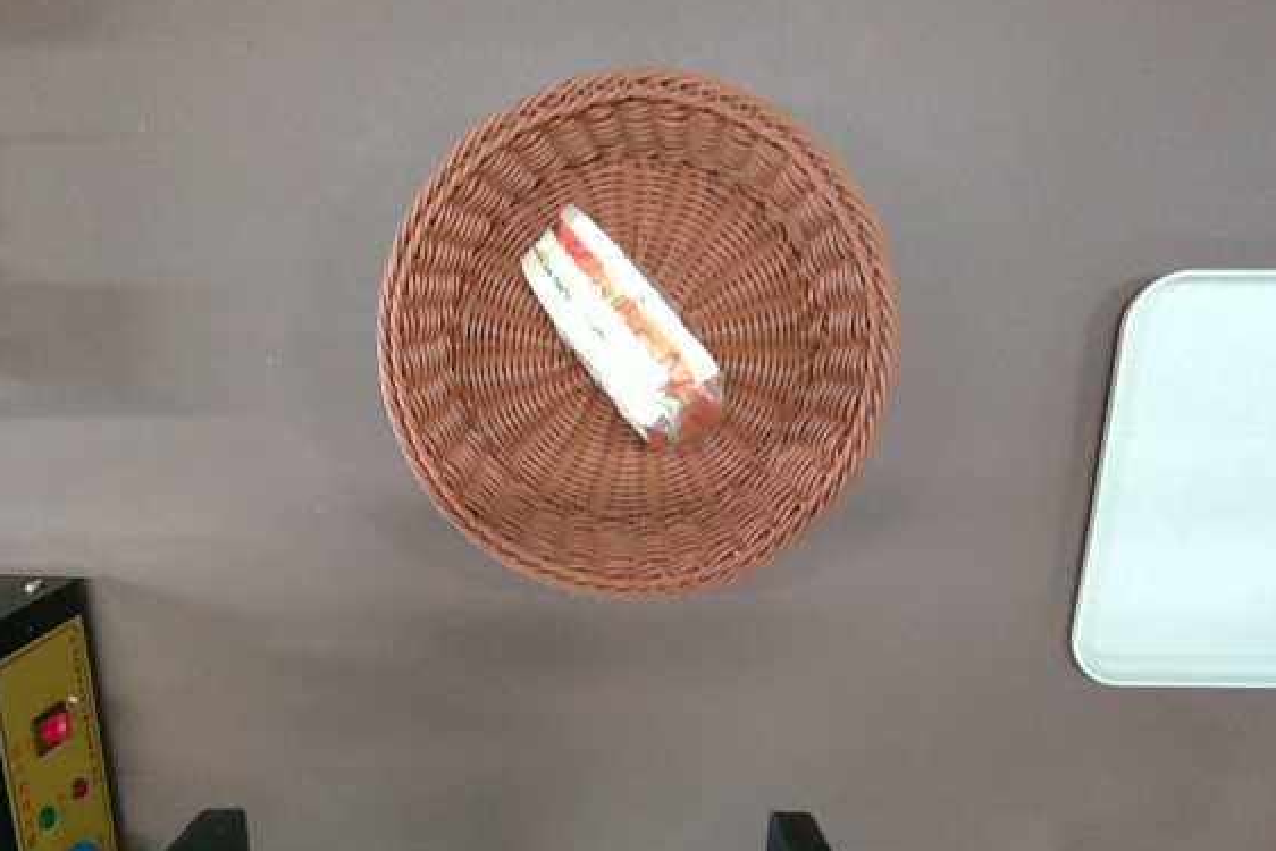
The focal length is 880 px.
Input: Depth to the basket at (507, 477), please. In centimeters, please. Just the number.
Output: 56
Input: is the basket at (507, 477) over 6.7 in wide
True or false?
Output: true
